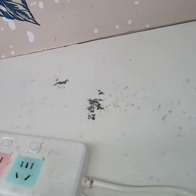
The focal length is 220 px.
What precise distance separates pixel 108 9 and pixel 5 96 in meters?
0.312

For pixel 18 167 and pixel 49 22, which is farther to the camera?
pixel 49 22

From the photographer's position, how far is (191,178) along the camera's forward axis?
0.260m

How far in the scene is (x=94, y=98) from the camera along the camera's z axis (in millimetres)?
367

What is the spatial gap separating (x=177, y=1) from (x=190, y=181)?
0.416m

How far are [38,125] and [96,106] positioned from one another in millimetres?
95

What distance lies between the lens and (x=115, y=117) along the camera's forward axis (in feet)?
1.087

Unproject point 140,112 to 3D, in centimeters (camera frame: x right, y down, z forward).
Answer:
(5.5, 2.0, 33.8)

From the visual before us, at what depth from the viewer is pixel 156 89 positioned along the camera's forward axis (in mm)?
375

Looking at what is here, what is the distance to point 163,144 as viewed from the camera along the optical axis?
0.967 feet

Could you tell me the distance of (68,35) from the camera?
0.553 m

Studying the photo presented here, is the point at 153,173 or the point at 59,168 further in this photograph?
the point at 153,173

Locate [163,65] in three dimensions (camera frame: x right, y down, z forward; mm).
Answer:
(105, -53, 424)

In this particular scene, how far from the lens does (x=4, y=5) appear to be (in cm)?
48.6

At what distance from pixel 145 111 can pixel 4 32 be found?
38.9 cm

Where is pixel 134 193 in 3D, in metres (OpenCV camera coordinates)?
(0.034, 0.094, 0.245)

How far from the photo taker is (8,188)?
213 mm

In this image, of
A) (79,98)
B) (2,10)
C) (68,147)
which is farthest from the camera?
(2,10)

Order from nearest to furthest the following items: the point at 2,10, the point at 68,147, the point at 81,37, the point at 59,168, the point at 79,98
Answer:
the point at 59,168 → the point at 68,147 → the point at 79,98 → the point at 2,10 → the point at 81,37

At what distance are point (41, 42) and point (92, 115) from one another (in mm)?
299

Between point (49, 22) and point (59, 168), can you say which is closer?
point (59, 168)

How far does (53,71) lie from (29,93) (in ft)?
0.258

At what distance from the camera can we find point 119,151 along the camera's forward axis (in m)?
0.286
